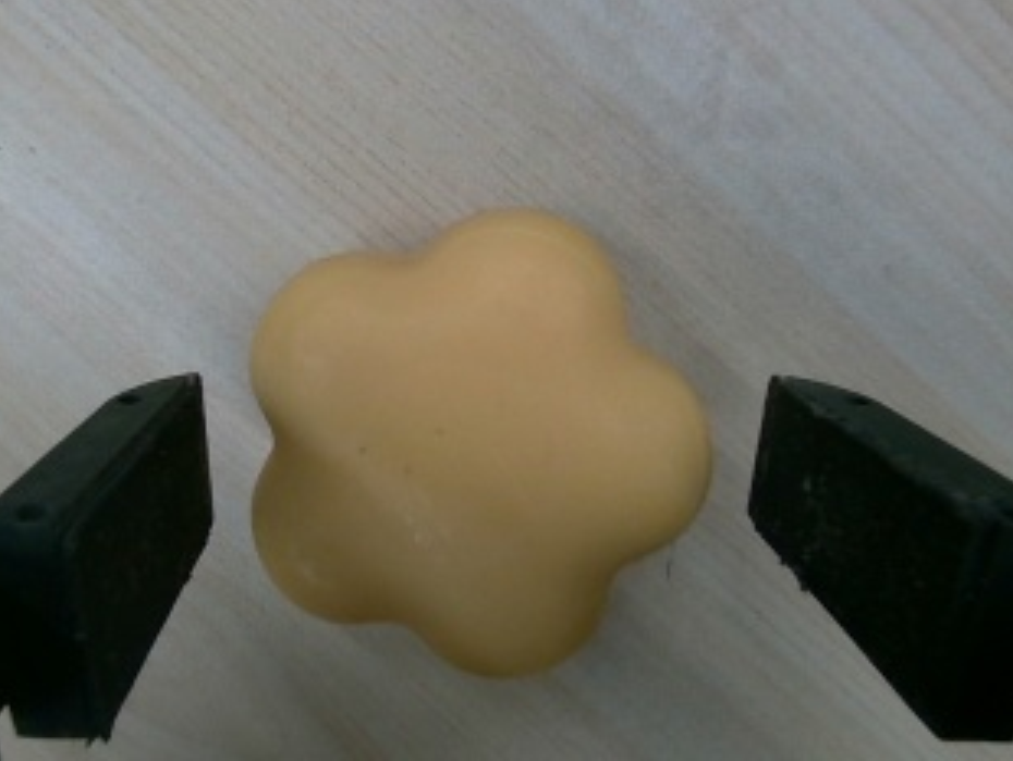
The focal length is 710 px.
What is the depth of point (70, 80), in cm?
12.0
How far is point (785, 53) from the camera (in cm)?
11.3
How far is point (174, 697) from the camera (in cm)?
13.8
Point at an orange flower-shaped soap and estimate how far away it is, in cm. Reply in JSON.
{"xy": [485, 468], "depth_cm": 9.3}
